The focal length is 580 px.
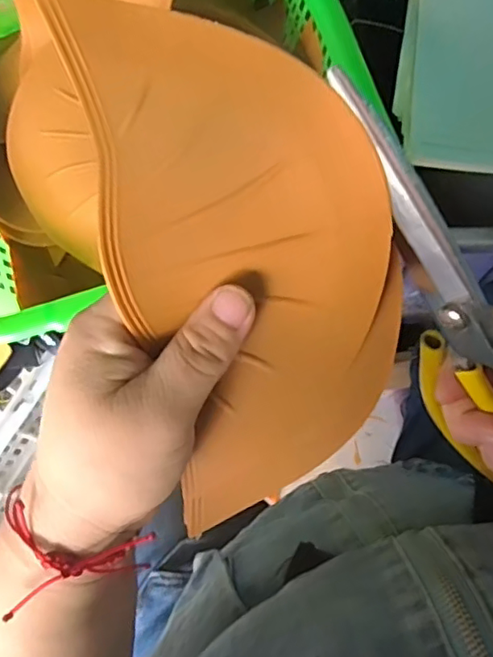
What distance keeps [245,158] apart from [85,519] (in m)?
0.136

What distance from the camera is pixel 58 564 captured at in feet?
0.664

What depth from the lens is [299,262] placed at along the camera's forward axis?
0.712ft

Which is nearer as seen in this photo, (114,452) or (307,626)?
(114,452)

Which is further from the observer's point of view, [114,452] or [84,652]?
[84,652]

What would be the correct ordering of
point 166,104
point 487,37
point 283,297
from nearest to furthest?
point 166,104
point 283,297
point 487,37

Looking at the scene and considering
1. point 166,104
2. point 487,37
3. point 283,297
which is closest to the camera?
point 166,104

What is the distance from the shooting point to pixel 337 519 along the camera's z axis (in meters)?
0.338

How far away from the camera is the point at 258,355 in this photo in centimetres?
22.7

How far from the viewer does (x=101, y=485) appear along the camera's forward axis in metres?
0.198

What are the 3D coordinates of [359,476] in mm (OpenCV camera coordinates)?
(82, 107, 414)

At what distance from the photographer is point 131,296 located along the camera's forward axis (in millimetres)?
205

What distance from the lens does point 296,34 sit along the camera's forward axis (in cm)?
43.5

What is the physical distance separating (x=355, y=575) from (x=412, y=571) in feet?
0.086

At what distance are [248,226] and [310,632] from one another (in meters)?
0.158

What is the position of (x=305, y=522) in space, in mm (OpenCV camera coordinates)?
(36, 117, 345)

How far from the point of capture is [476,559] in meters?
0.235

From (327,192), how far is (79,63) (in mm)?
92

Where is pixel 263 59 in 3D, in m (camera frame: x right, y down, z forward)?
(0.006, -0.087, 0.190)

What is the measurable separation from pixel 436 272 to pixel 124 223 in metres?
0.114

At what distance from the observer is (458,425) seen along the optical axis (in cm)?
26.2

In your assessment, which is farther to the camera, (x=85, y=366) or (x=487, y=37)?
(x=487, y=37)
